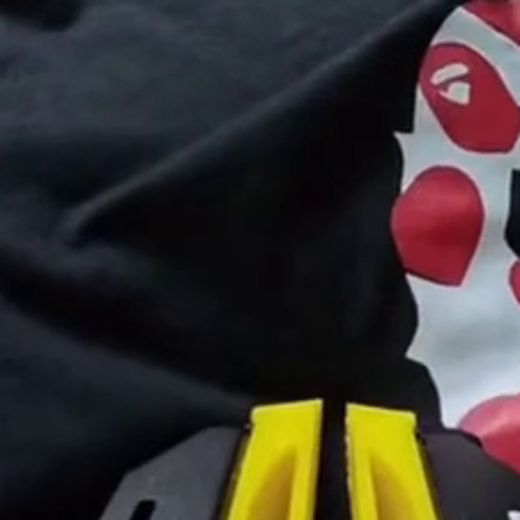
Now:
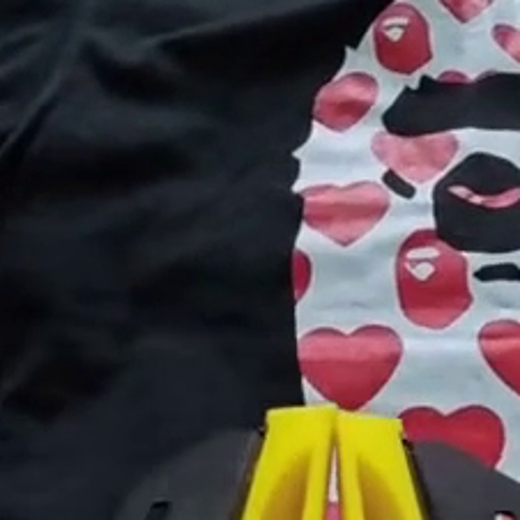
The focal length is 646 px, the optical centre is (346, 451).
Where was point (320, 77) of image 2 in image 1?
[382, 195]
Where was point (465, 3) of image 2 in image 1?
[518, 20]
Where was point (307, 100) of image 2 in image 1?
[381, 241]
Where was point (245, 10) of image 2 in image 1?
[205, 112]
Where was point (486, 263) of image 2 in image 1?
out of view
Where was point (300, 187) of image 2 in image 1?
[463, 405]
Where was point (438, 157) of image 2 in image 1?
out of view
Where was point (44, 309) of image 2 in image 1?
out of view
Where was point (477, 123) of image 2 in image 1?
out of view
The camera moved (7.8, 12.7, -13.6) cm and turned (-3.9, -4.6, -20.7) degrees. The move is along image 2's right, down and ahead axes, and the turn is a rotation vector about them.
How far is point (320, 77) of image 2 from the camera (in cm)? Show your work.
Same point in image 1: (382, 195)
Lens distortion: too large to triangulate
Estimated depth ≈ 34.3 cm
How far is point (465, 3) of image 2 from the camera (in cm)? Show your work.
Same point in image 1: (518, 20)
Lens distortion: too large to triangulate
Estimated depth ≈ 35.1 cm
